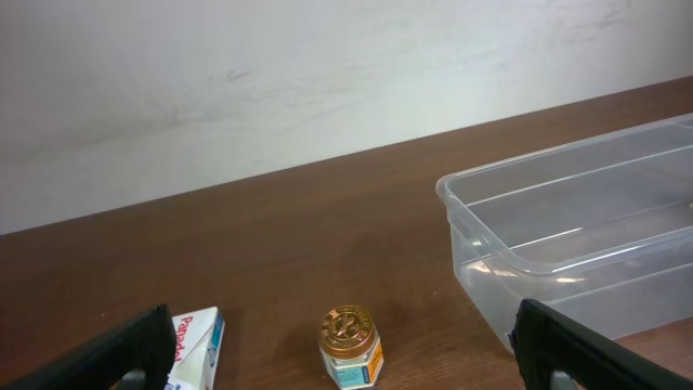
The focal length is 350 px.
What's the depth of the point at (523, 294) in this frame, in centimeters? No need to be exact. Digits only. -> 21
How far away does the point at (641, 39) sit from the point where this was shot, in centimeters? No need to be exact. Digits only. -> 64
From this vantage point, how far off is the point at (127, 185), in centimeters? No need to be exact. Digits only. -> 59
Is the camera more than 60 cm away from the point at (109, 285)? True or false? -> False
